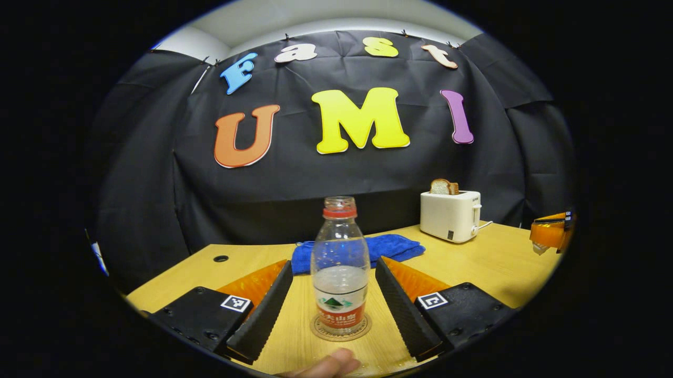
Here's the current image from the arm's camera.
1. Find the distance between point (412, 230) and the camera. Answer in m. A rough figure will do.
0.55
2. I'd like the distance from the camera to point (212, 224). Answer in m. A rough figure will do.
0.53
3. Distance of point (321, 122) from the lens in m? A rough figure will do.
0.53
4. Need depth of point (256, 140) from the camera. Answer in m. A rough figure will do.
0.52
